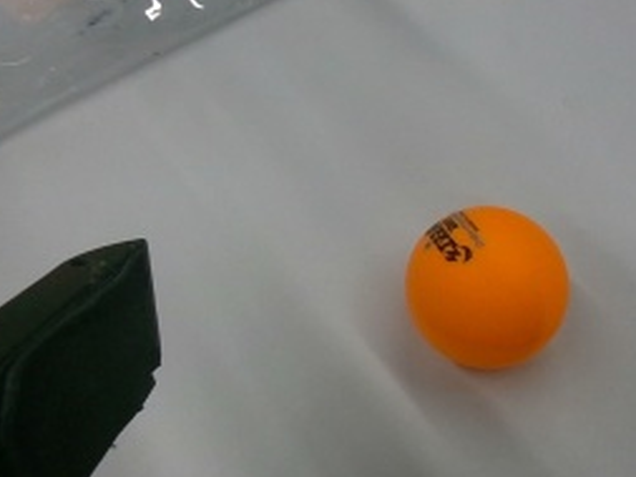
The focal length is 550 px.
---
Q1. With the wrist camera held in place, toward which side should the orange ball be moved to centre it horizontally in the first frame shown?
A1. Left

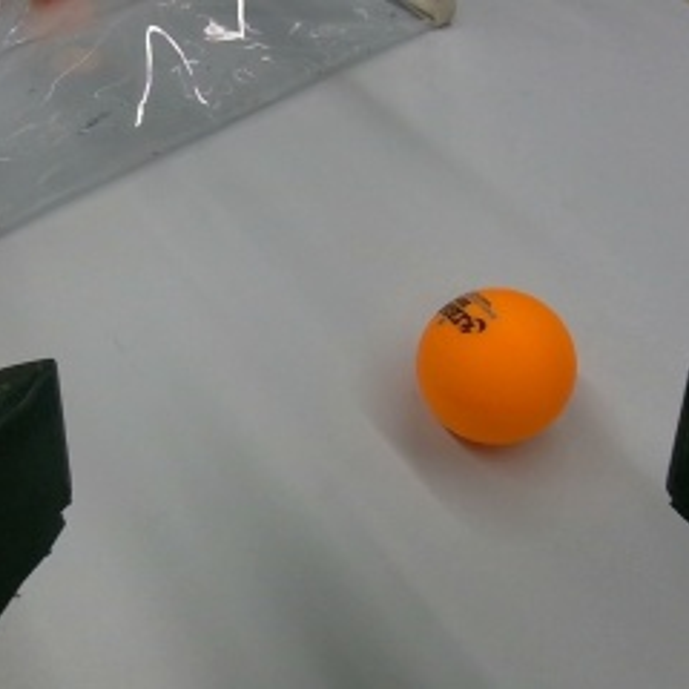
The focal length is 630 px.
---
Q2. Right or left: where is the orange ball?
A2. Right

